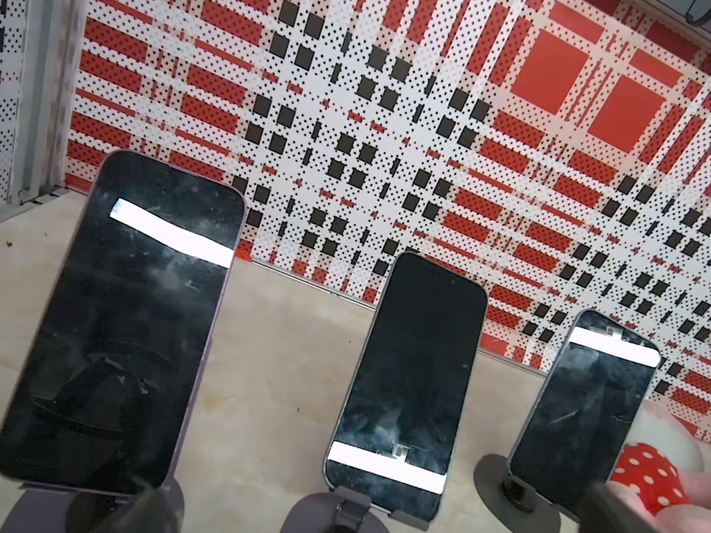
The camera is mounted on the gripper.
Would it be incorrect to say the pink plush toy sits farther from the lens than the phone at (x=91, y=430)? Format: JSON
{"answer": "no"}
Would pushing the phone toward the gripper mean moving it leftward in the camera's view? Format: JSON
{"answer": "no"}
Suppose the phone is pushed on its left side, camera view. Does it slide toward the pink plush toy? Format: JSON
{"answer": "yes"}
In a depth visualization where nearer surfaces are drawn brighter, which would appear darker, the pink plush toy or the phone? Format: JSON
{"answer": "the pink plush toy"}
